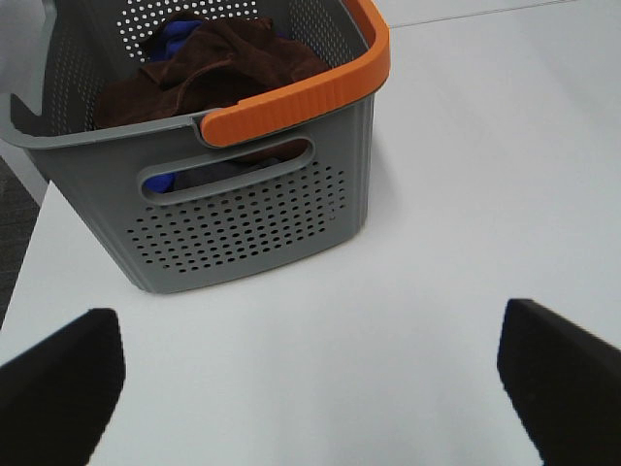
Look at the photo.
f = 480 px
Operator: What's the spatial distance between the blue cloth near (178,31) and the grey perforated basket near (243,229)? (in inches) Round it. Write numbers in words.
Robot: Thirteen inches.
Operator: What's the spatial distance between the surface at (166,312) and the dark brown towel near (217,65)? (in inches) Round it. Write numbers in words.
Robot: Nine inches.
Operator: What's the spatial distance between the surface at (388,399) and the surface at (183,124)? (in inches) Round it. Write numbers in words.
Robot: Ten inches.
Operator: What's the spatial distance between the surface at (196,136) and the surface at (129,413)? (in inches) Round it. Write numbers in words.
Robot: Nine inches.
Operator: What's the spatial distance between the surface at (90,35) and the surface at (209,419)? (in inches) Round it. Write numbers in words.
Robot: Eighteen inches.
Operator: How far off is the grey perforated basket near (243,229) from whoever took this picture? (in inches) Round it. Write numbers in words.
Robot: Fifteen inches.
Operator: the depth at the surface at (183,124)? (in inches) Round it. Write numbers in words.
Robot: Eleven inches.
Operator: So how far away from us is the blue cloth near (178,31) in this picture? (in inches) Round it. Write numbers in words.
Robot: Twenty-three inches.
